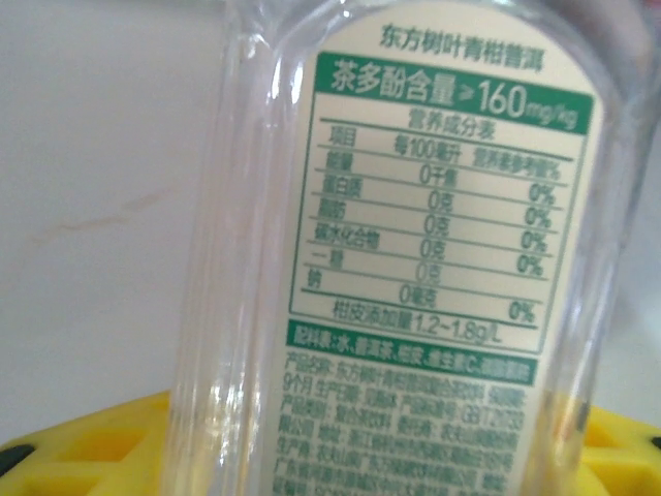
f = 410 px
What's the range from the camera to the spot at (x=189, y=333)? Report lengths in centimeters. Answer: About 21.8 centimeters from the camera.
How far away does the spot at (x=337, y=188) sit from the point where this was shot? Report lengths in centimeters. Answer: The camera is 4.6 centimeters from the spot at (x=337, y=188).
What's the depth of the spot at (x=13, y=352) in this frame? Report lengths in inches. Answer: Around 6.9 inches.
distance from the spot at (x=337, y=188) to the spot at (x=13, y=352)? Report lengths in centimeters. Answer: Close to 19.7 centimeters.
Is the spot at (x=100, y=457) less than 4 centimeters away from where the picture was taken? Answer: no
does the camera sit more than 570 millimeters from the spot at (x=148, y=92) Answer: no
